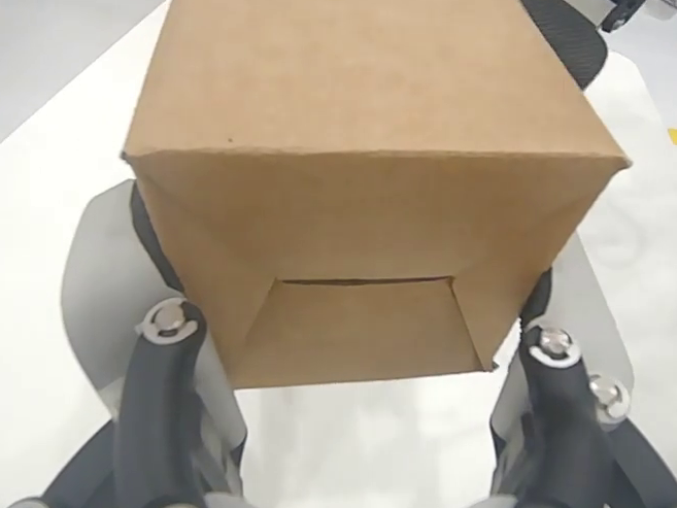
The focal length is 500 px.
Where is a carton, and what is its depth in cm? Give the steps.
Position in the image: (362, 160)
Endpoints: (125, 157), (599, 192)
Span in pixels = sqrt((599 - 125)^2 + (192 - 157)^2) = 475 px
True span ≈ 7.8 cm
Depth = focal length * true span / span in pixels = 500 * 7.8 / 475 = 8.2 cm
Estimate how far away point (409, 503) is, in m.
0.24
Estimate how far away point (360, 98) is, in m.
0.08
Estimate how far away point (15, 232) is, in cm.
32.2
